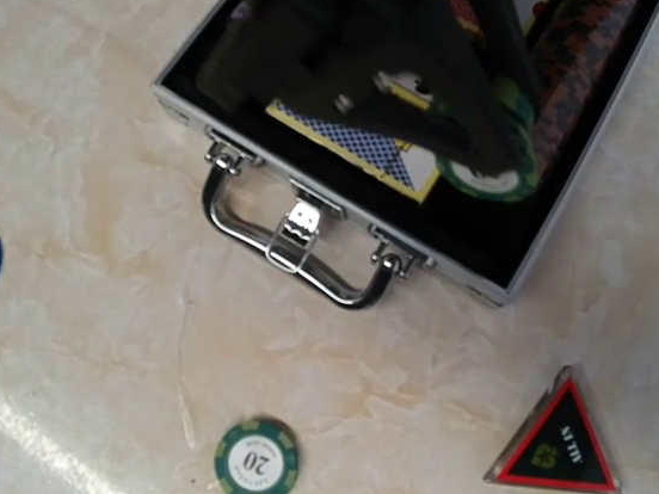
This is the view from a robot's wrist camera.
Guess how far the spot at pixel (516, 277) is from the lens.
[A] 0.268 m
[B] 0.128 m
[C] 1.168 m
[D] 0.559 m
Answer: [A] 0.268 m
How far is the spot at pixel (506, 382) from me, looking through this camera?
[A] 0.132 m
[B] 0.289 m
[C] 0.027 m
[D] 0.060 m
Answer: [B] 0.289 m
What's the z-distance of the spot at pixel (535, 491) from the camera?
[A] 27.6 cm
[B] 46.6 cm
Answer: [A] 27.6 cm
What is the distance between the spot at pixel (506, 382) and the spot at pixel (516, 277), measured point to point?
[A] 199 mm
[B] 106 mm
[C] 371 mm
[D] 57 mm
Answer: [D] 57 mm
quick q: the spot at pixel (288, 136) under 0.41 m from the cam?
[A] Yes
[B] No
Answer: [A] Yes
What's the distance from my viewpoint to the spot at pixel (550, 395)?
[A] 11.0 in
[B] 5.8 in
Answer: [A] 11.0 in
